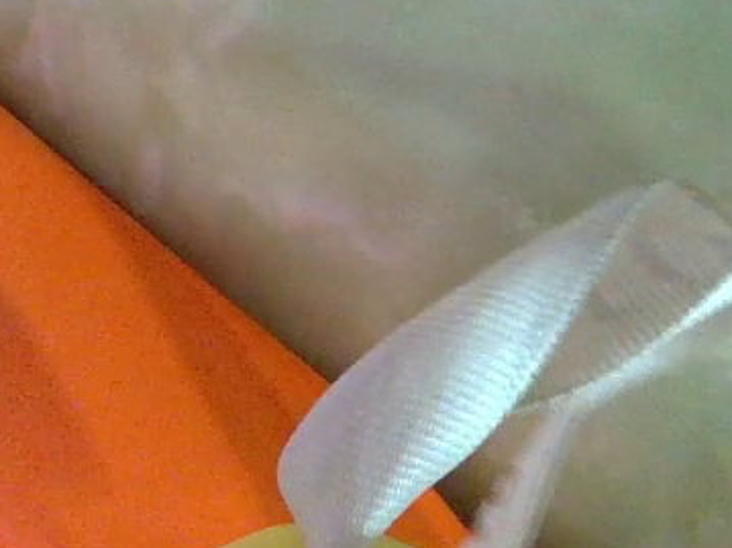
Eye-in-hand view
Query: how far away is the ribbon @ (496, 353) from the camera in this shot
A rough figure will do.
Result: I'd say 9 centimeters.
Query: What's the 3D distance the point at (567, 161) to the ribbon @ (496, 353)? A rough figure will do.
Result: That's roughly 3 centimeters.
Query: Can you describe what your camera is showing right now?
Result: A close-up of a shiny, pale looped ribbon beside a smooth bright orange surface, with a blurry brownish and greenish background and a bit of yellow at the bottom edge.
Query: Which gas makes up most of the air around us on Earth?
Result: Nitrogen.
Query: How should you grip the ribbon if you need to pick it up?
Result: Gently pinch it between your fingers.
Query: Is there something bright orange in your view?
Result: Yes, on the left side.
